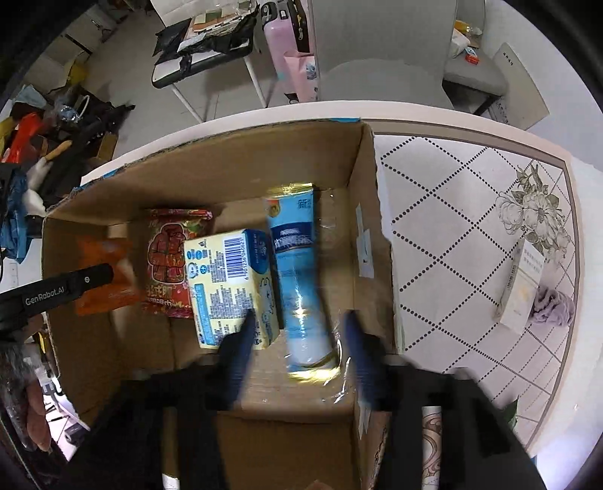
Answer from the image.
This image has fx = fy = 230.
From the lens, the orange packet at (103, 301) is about 15 centimetres away.
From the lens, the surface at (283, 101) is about 95 centimetres away.
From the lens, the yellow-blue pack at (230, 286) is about 16 centimetres away.
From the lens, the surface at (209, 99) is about 100 centimetres away.
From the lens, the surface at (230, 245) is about 17 centimetres away.
